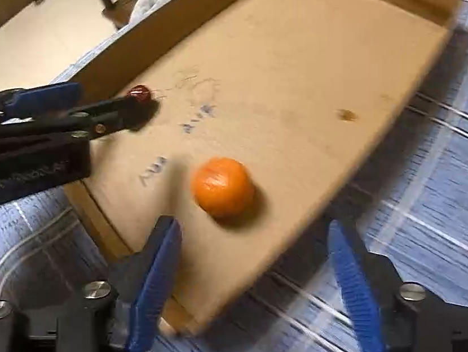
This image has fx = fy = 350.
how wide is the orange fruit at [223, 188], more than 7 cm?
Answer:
Nope
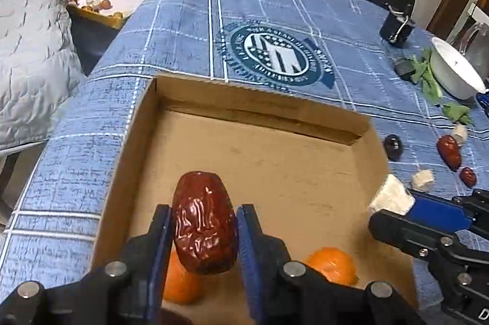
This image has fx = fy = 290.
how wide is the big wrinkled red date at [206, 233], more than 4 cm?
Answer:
Nope
